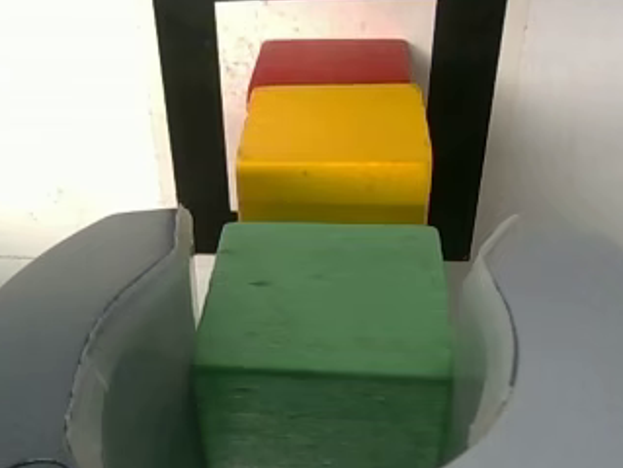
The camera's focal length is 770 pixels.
1. In this picture, how far from the camera is the spot at pixel (168,164)? In cm, please. Just the number.
25.0
2. Check: the spot at pixel (323,439) nearer than 20 cm to camera?
yep
3. From where the camera stands, is the spot at pixel (391,431) or the spot at pixel (538,186) closer?
spot at pixel (391,431)
4. Can you tell if the spot at pixel (184,6) is more than 40 cm away from the camera?
nope
5. Which of the two, the spot at pixel (209,67) or the spot at pixel (280,86), is further from the camera?
spot at pixel (209,67)
6. Taking depth into account, what's the distance between the spot at pixel (323,439) and the spot at pixel (168,164)? In cm, please. Just the number.
15.0
